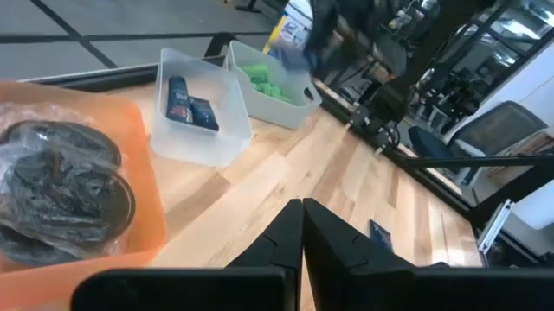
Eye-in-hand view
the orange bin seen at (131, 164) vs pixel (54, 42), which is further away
pixel (54, 42)
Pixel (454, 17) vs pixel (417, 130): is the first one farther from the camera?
nope
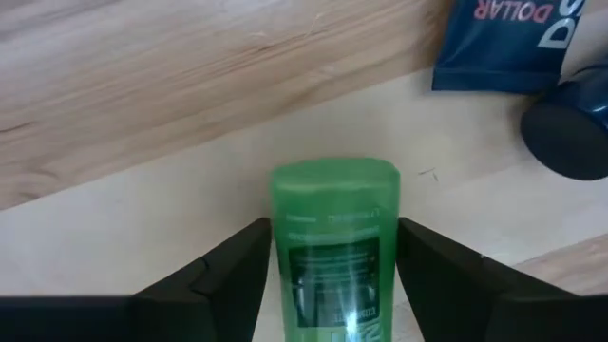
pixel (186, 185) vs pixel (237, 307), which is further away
pixel (186, 185)
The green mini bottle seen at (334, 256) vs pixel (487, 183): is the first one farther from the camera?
nope
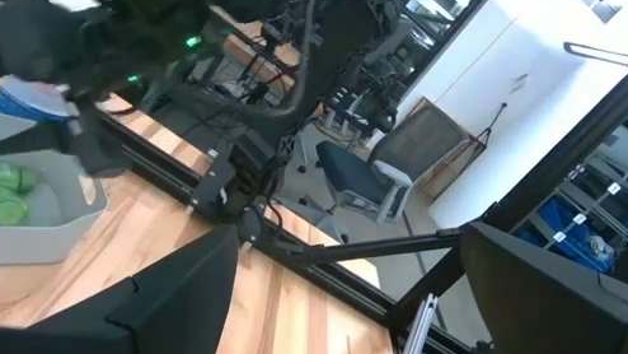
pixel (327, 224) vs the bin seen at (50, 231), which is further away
pixel (327, 224)
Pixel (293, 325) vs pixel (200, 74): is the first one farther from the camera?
nope
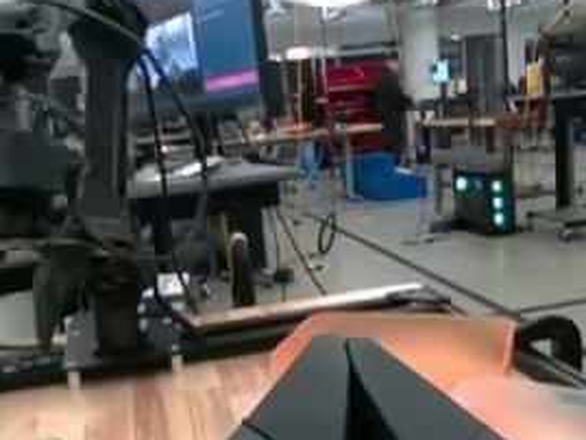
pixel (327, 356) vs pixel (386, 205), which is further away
pixel (386, 205)
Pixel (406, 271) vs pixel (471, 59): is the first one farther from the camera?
nope
